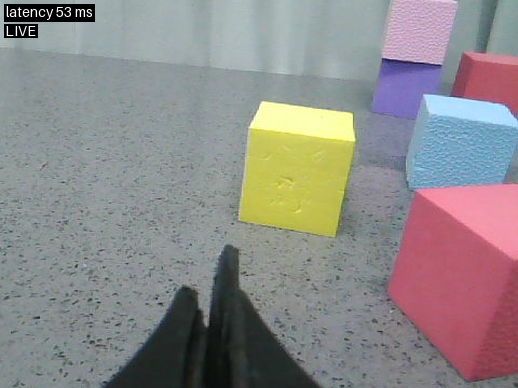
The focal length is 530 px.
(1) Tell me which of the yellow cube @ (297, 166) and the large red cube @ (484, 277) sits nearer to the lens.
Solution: The large red cube.
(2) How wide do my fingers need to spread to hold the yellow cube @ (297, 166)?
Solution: 60 millimetres.
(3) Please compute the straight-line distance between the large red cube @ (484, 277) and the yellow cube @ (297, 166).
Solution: 125 millimetres.
